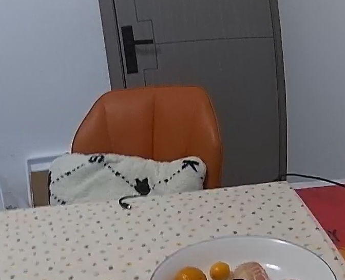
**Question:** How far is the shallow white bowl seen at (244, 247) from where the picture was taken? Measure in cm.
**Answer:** approximately 47.0 centimetres

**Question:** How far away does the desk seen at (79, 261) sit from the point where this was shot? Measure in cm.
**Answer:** approximately 52.0 centimetres

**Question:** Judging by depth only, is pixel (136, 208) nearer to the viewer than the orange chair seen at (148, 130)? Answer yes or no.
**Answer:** yes

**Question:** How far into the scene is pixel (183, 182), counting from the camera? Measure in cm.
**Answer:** approximately 102.2 centimetres

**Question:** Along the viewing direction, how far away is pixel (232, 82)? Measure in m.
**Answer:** approximately 1.937 metres

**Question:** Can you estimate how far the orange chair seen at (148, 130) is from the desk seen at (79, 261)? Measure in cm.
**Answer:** approximately 70.9 centimetres

